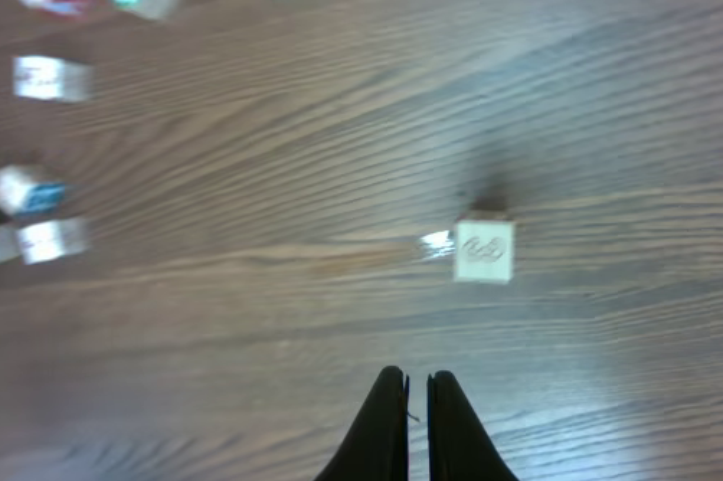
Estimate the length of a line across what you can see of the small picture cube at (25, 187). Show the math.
Real size ~ 4.1 cm
Edges: (25, 166), (25, 213)
Size in the image = 213 - 166 = 47 px
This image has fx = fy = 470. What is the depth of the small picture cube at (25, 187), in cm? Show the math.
Depth = focal length * real size / size in the image = 470 * 4.1 / 47 = 41.0 cm
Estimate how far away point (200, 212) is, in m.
0.396
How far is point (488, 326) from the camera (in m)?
0.370
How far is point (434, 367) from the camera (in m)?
0.383
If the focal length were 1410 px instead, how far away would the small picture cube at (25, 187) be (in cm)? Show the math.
Depth = focal length * real size / size in the image = 1410 * 4.1 / 47 = 123.0 cm
